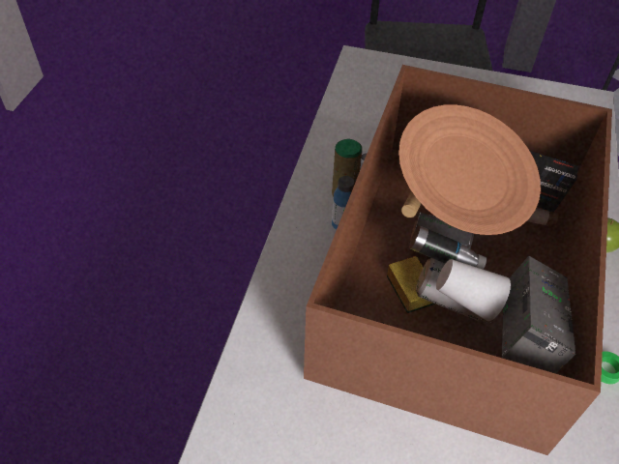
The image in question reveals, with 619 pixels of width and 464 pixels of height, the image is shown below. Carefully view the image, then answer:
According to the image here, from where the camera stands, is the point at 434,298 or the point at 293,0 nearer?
the point at 434,298

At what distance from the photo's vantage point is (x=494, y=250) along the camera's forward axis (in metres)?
1.246

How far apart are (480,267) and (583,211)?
25.3 cm

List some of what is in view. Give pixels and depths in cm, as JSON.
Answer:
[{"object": "cup", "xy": [474, 288], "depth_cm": 98.9}, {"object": "box", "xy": [538, 318], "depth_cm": 91.9}]

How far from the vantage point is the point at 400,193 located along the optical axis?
133.8cm

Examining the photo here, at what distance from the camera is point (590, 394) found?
2.738 feet

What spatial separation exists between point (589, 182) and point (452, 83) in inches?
12.48

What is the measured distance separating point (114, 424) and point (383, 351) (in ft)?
3.951

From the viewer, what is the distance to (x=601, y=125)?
120.8cm

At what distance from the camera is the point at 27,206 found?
7.774 feet

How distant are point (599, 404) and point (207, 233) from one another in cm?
153.9

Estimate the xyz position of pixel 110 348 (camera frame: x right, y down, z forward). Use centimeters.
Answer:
(-62.2, 36.5, 200.2)

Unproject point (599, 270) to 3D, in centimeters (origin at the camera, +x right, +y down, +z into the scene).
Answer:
(43.1, 5.7, 95.3)

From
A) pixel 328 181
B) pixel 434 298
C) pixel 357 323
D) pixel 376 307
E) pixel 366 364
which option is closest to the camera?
pixel 357 323

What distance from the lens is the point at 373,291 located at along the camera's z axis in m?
1.179

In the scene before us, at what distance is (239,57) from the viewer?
9.803 feet

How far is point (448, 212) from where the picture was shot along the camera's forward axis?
3.554 feet

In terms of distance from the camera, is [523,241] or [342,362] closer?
[342,362]
